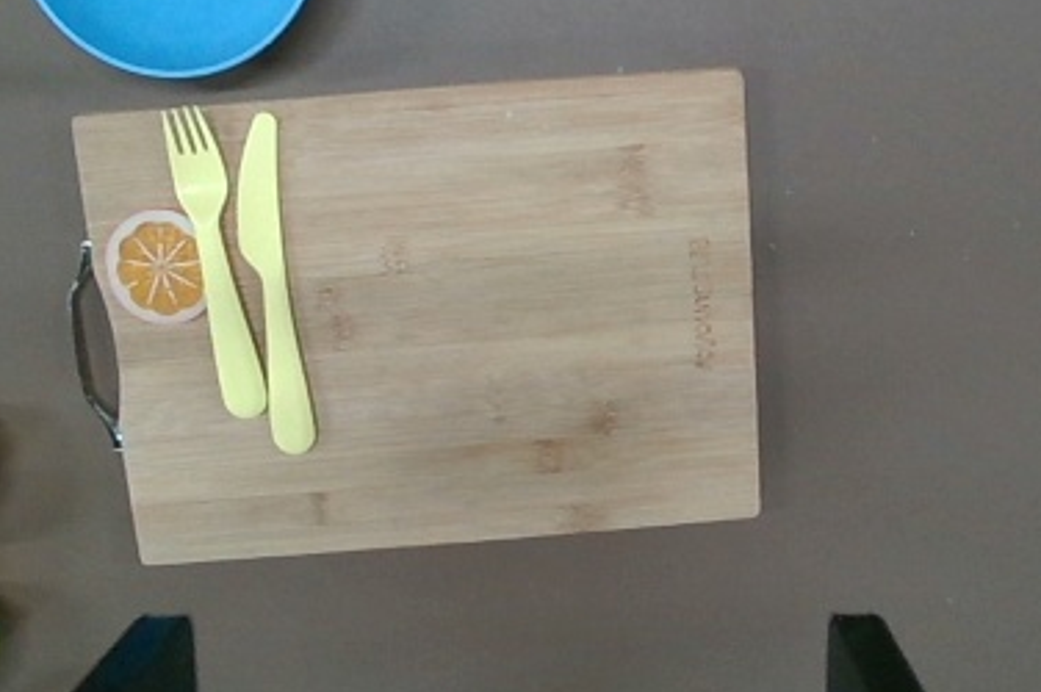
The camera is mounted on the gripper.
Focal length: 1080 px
The real width of the orange located at (150, 256) is roughly 0.047m.
The actual distance between the orange located at (150, 256) and the wooden cutting board located at (521, 256) is close to 0.183m.
The camera sees the wooden cutting board at a depth of 0.537m.
